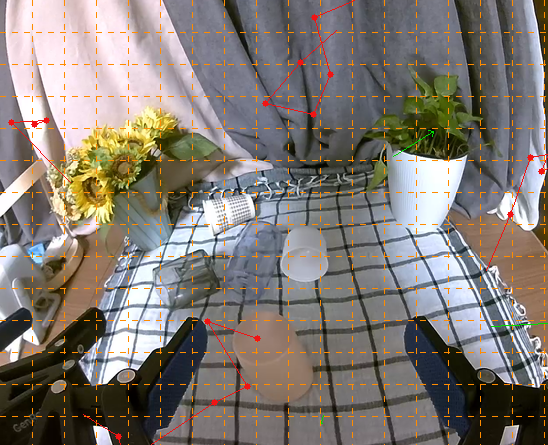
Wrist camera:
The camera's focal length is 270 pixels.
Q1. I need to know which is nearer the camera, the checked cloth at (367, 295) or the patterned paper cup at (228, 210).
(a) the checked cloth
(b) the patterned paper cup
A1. a

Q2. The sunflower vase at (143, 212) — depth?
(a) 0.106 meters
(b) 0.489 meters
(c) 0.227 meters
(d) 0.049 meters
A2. b

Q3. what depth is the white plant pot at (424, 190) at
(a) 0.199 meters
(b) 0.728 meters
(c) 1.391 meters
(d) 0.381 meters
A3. d

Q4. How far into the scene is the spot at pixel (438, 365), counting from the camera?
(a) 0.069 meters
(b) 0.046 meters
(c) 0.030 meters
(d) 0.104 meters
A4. a

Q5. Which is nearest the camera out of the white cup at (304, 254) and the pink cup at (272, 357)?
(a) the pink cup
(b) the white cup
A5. a

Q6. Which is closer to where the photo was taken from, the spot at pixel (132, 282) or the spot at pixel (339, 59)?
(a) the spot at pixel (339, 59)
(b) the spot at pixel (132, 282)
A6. a

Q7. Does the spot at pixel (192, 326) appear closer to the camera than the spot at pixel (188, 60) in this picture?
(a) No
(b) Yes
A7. b

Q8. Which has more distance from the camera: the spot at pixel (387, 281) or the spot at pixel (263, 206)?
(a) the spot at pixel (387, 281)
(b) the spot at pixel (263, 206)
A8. b

